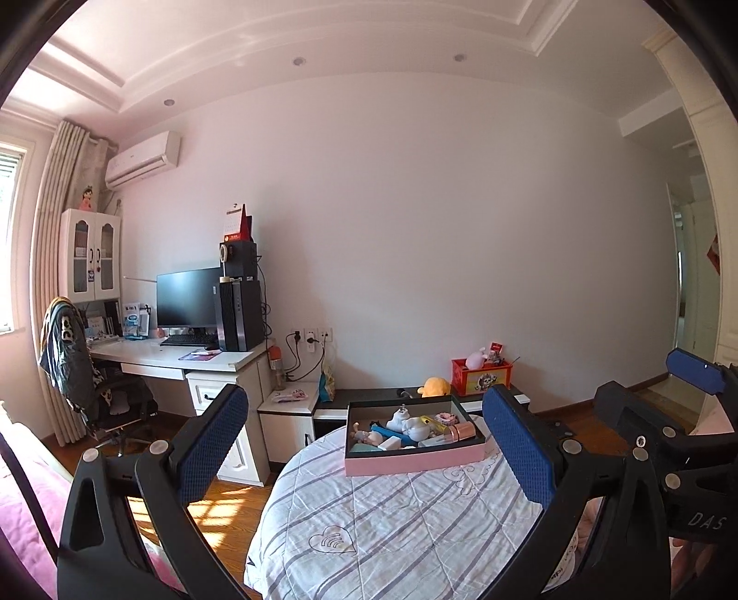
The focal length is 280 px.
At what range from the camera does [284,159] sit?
1646 mm

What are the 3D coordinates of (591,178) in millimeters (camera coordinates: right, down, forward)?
(1859, -1023, 1579)

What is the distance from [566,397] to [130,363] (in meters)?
2.961

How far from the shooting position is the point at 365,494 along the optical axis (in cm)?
42.4

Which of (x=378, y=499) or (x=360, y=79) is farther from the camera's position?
(x=360, y=79)

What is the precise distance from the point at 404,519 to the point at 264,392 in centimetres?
129.4

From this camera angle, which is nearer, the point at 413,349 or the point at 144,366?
the point at 144,366

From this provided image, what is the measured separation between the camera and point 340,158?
1639 millimetres

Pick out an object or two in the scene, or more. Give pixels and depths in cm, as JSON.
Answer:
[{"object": "rose-gold cylinder", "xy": [461, 431], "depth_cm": 49.6}, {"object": "white figurine", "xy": [408, 423], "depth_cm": 58.7}, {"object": "round bench", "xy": [396, 516], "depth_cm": 36.1}]

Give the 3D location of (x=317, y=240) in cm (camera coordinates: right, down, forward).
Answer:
(-27.4, -38.1, 166.7)

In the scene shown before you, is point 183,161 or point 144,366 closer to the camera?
point 144,366

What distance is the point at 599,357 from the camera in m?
1.664

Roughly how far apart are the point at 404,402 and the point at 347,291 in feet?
3.420

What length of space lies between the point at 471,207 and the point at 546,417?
161.3 cm

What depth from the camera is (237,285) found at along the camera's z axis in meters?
1.353

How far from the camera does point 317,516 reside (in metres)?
0.363

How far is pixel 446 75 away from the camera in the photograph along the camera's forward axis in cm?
156.5

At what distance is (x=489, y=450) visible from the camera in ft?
1.690
